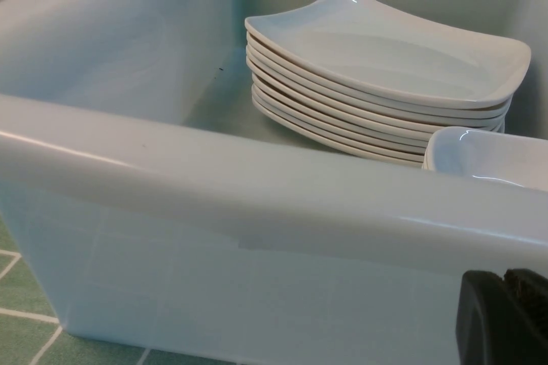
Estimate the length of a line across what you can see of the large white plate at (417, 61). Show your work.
Actual span ≈ 24.9 cm
Opposite edges: (263, 16), (517, 87)
Span in pixels = sqrt((517 - 263)^2 + (87 - 16)^2) = 264 px
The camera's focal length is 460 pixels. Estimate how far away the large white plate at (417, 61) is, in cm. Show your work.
Distance from the camera = focal length * actual span / span in pixels = 460 * 24.9 / 264 = 43.4 cm
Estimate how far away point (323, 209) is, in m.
0.136
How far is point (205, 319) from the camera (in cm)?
21.2
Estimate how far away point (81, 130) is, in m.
0.145
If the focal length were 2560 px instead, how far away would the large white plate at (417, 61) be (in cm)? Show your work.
Distance from the camera = focal length * actual span / span in pixels = 2560 * 24.9 / 264 = 241.5 cm
